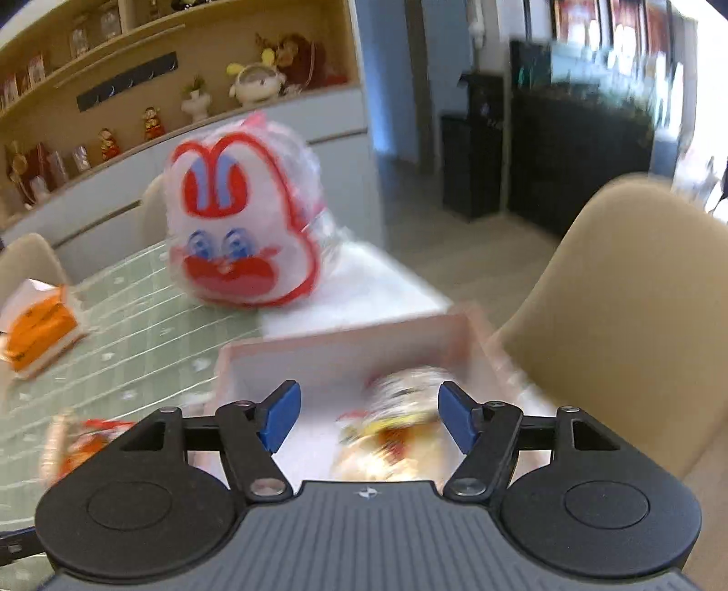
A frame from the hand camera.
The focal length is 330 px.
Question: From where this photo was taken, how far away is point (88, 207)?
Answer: 946 mm

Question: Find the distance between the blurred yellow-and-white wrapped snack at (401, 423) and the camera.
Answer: 226 mm

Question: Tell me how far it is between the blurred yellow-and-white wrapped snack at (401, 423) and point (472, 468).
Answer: 171 mm

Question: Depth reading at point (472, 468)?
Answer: 62 mm

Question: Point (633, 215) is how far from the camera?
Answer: 378 mm

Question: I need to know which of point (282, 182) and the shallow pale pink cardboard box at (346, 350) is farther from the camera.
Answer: point (282, 182)

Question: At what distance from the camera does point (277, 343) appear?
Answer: 254 mm

